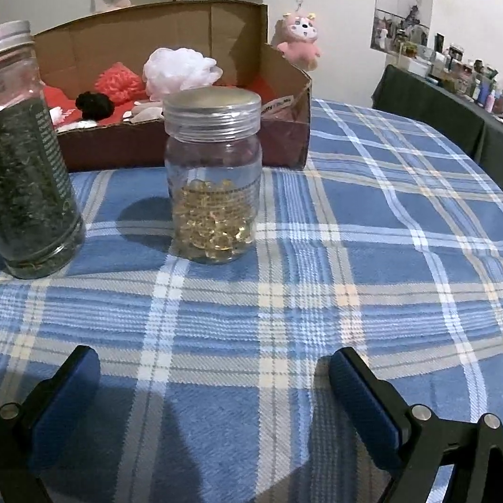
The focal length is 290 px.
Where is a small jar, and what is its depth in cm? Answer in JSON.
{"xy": [213, 175], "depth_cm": 11.5}
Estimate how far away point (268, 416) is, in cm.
9.6
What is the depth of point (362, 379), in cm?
8.1
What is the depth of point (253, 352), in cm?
11.4
